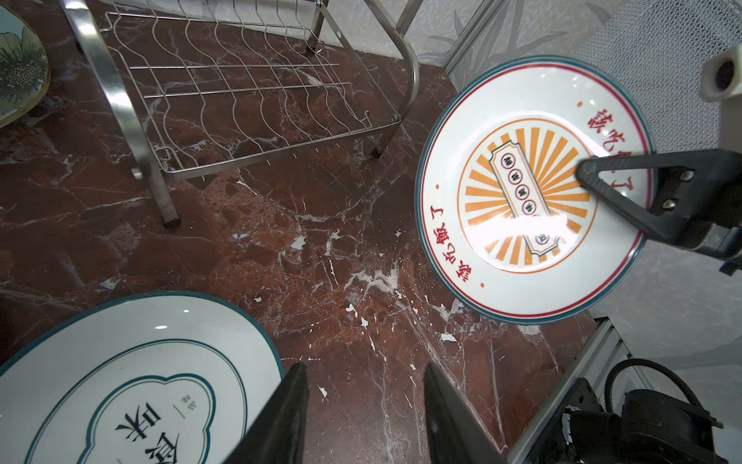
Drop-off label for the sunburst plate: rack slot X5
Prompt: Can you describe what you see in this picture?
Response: A dark robot gripper holds a round white plate with an orange sunburst design above a reddish-brown marbled surface, with a metal wire rack and another white plate nearby.

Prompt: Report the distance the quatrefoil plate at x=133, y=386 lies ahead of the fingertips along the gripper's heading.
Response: 0.076 m

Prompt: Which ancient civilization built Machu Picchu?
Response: The Inca built Machu Picchu.

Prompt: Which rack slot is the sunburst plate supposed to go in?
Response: It should go in rack slot X5.

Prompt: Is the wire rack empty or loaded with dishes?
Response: The visible part of the wire rack is empty.

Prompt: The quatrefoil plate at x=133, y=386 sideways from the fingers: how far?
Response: left by 0.189 m

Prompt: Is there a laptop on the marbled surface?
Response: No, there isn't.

